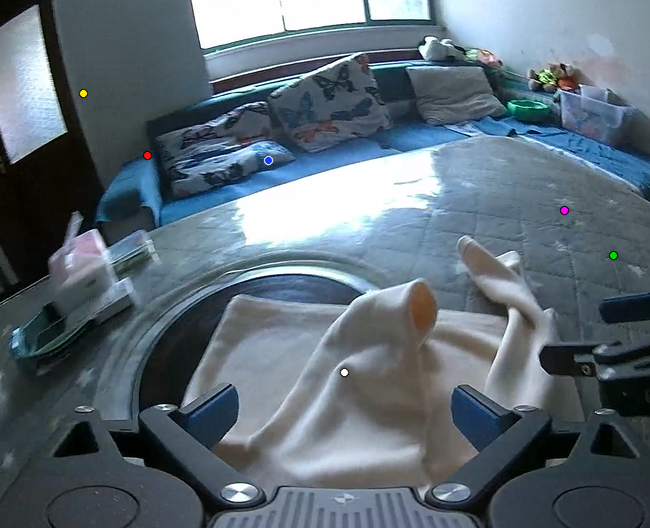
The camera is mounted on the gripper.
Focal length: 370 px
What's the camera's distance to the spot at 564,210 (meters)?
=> 0.41
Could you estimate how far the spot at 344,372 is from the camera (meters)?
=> 0.25
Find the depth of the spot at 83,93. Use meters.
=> 1.54
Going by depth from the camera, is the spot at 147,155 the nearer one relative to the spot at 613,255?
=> no
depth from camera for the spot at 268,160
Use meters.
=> 1.68
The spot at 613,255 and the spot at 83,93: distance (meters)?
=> 2.30
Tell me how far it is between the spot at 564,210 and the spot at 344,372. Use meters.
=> 0.38
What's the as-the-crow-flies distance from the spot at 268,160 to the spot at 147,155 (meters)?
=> 0.68
